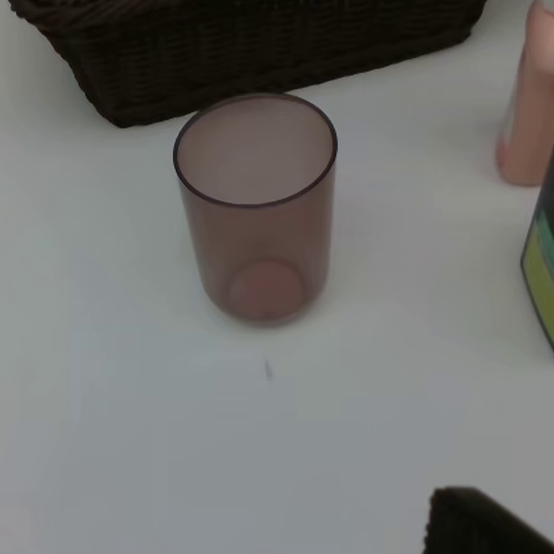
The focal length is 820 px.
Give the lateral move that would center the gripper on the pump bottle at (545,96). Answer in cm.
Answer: Maybe 17.1 centimetres to the right.
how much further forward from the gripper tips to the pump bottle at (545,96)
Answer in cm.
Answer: 29.3 centimetres ahead.
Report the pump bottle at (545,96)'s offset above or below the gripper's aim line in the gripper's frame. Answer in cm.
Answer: Estimate: 1.9 centimetres up.
